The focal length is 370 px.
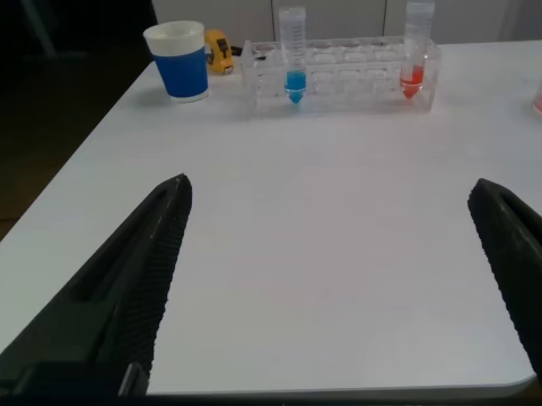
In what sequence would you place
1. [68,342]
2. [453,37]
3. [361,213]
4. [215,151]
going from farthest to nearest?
[453,37]
[215,151]
[361,213]
[68,342]

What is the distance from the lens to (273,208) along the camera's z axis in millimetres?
340

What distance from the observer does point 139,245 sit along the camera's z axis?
8.9 centimetres

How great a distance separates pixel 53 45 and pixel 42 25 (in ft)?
0.507

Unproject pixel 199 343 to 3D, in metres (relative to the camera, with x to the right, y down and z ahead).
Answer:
(-0.047, 0.093, 0.246)

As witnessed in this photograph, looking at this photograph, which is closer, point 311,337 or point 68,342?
point 68,342

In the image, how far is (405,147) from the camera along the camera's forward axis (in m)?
0.396

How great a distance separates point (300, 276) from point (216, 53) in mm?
434

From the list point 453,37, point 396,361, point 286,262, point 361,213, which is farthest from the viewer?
point 453,37

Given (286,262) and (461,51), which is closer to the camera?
(286,262)

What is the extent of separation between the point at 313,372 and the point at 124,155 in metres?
0.328

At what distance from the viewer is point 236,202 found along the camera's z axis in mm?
351

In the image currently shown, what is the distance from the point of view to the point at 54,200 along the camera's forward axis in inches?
15.00

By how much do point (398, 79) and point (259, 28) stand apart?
38.50 inches

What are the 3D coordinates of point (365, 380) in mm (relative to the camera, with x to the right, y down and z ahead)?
(57, 107, 215)

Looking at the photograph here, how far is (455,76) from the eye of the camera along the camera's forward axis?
1.714 ft

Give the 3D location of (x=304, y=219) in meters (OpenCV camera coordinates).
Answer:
(0.030, 0.014, 0.325)

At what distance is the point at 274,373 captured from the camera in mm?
225

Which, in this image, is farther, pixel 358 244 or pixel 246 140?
pixel 246 140

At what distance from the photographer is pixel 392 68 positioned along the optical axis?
43.3cm

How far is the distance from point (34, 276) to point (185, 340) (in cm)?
14.9

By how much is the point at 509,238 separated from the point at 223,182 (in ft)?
1.014

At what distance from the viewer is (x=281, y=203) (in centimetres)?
34.4
